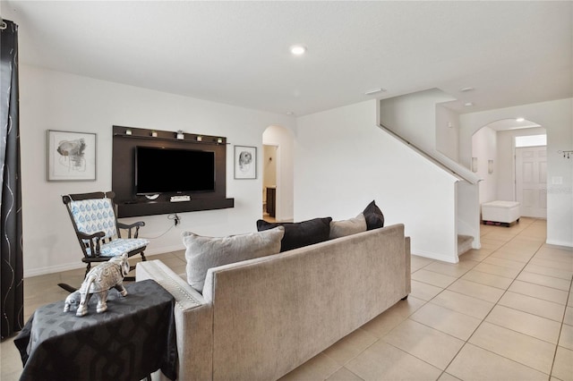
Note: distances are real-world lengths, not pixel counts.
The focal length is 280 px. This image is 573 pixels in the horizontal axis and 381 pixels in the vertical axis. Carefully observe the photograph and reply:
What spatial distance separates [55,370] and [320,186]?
512 cm

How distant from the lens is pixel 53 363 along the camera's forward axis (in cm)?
106

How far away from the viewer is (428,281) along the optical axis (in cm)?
334

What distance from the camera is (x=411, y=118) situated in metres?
5.35

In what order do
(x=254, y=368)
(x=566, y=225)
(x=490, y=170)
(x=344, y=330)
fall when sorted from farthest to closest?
(x=490, y=170) → (x=566, y=225) → (x=344, y=330) → (x=254, y=368)

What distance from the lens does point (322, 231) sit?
2.10 meters

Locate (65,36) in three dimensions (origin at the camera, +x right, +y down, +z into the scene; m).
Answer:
(-2.10, -1.47, 2.66)

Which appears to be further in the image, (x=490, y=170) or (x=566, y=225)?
(x=490, y=170)

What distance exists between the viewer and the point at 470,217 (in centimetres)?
502

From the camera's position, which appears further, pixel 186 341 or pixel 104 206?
pixel 104 206

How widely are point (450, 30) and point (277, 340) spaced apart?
2.92 m

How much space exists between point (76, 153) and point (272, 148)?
561 centimetres

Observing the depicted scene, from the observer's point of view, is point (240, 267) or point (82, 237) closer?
point (240, 267)

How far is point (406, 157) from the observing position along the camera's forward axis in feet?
14.8

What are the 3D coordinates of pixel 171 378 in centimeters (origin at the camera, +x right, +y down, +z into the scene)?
(-54, 88, 131)

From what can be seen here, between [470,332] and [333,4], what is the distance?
2.80m

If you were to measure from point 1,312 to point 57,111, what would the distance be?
2.53 metres

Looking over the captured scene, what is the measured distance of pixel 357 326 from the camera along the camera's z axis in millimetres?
2158

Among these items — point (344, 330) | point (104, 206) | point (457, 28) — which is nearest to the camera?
point (344, 330)

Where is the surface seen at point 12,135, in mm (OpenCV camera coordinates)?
(-2123, -426, 2168)

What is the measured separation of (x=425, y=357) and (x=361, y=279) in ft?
2.10

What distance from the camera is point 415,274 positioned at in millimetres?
3590

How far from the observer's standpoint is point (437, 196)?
424 cm
